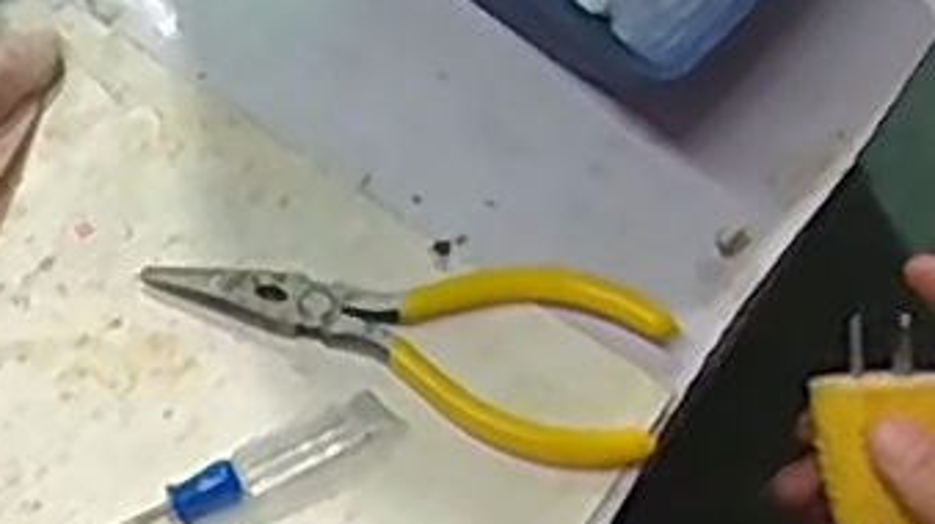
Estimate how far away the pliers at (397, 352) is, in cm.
40.8
